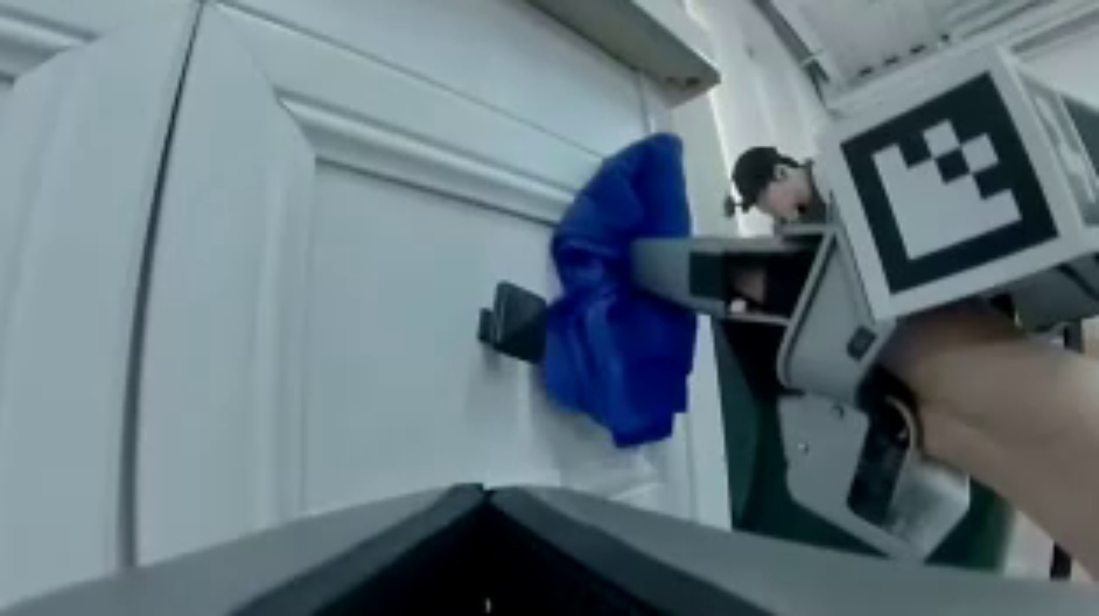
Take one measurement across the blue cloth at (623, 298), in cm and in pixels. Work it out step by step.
Real span ≈ 14.3 cm
Opposite edges: (612, 431), (636, 145)
Span in the image = √((636 - 612)² + (431 - 145)²) = 287 px
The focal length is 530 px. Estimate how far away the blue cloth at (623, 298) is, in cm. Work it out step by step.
Distance = focal length × real span / span in the image = 530 × 14.3 / 287 = 26.4 cm
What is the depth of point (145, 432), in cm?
12.9
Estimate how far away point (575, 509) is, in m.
0.096
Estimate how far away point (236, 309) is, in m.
0.154
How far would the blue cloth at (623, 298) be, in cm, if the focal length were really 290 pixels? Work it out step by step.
Distance = focal length × real span / span in the image = 290 × 14.3 / 287 = 14.4 cm
